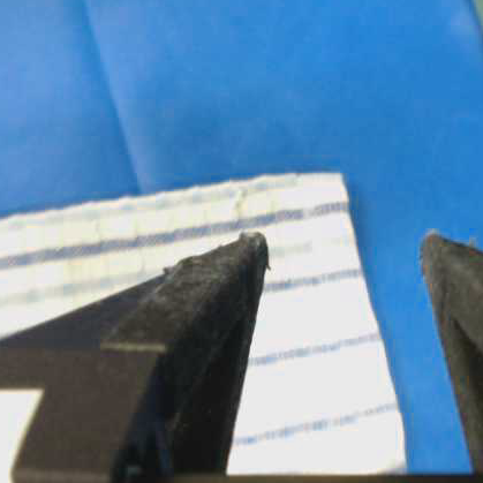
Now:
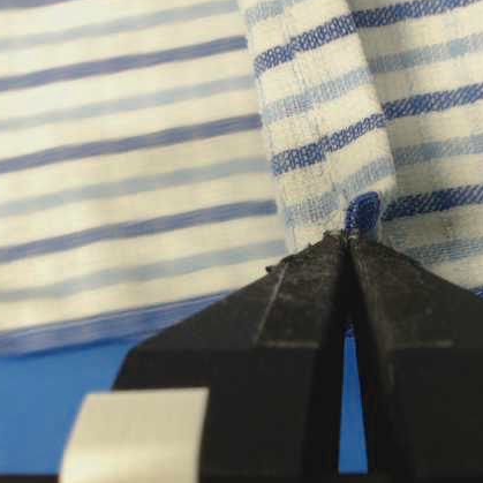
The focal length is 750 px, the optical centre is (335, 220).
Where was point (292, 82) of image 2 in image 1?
out of view
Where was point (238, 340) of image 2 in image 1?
on the gripper
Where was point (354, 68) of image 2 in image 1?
out of view
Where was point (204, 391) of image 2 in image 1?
on the gripper
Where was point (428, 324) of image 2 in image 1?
on the gripper
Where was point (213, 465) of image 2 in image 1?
on the gripper
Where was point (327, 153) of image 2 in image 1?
out of view
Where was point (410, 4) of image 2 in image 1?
out of view
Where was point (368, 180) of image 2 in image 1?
out of view
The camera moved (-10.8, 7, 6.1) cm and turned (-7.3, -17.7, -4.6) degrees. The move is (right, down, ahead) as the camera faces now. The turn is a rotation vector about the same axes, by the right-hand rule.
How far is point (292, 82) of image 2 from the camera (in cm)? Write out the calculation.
Match in image 1: out of view, so can't triangulate
Estimated depth ≈ 19.4 cm
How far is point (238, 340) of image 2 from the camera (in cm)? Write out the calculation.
Match in image 1: it moves with the camera, so can't triangulate
Estimated depth ≈ 9.0 cm
